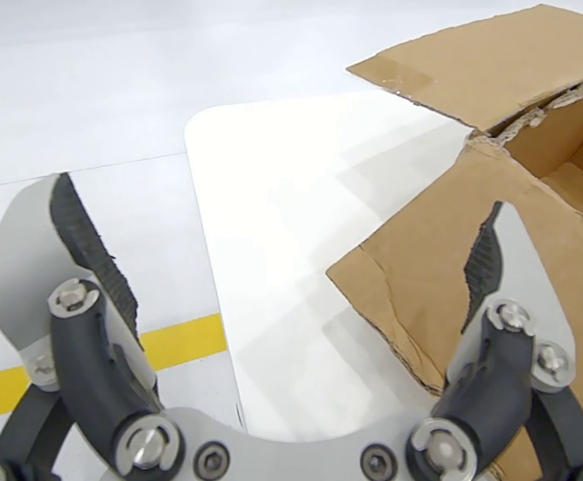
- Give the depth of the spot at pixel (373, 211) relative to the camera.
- approx. 39 cm
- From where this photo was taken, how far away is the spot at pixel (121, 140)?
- approx. 131 cm
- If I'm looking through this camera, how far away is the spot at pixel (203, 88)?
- approx. 150 cm
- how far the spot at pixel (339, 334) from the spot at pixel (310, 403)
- approx. 5 cm
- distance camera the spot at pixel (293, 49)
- approx. 173 cm
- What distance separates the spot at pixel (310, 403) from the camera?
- approx. 28 cm
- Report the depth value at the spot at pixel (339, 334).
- approx. 31 cm
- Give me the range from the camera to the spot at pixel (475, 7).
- approx. 224 cm
